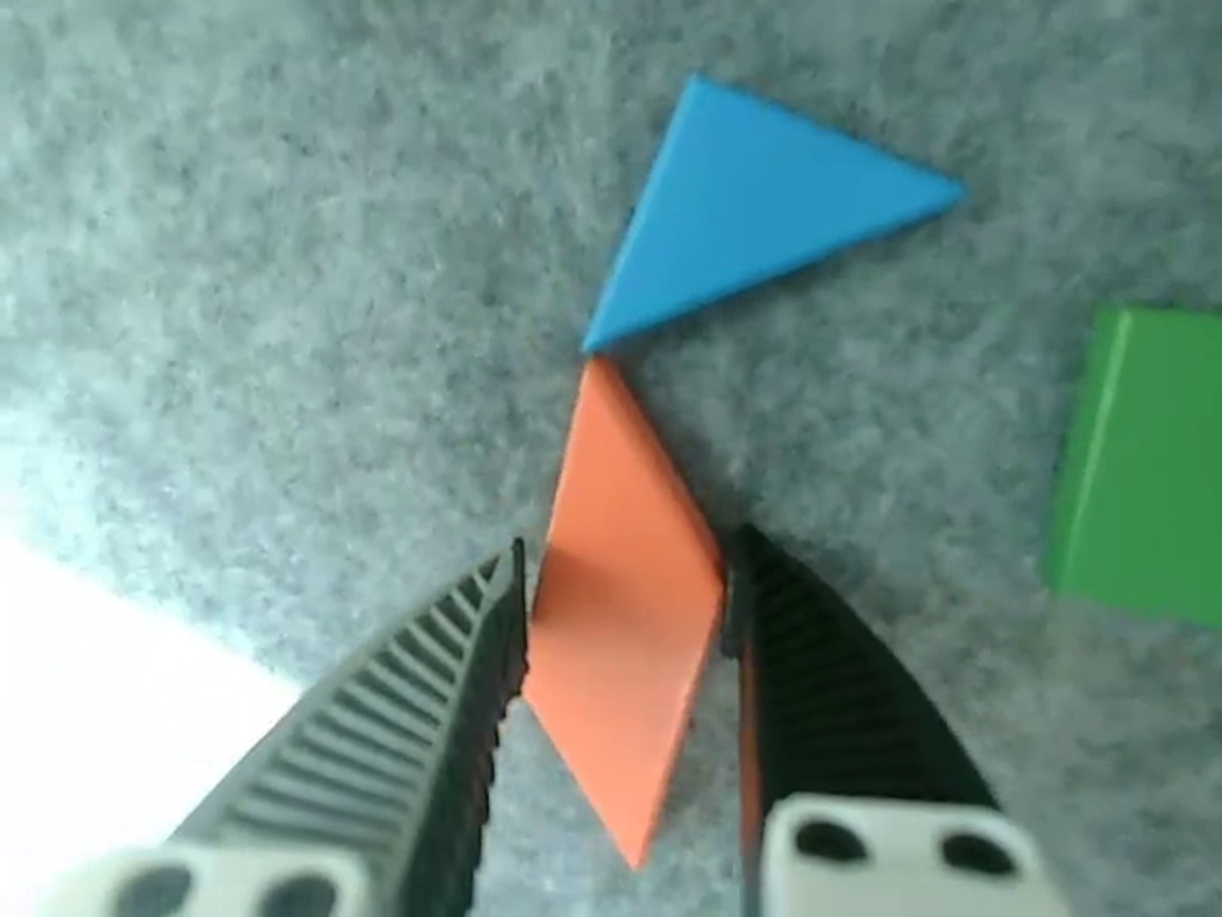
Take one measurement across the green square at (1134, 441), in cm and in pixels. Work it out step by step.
True size ~ 3.5 cm
Endpoints: (1134, 308), (1134, 610)
Apparent size = 610 - 308 = 302 px
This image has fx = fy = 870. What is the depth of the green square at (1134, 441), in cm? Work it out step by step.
Depth = focal length * true size / apparent size = 870 * 3.5 / 302 = 10.1 cm
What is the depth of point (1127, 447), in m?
0.10
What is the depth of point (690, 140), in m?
0.10
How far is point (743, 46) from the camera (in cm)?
9.9
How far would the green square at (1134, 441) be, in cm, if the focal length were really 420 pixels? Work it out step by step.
Depth = focal length * true size / apparent size = 420 * 3.5 / 302 = 4.9 cm
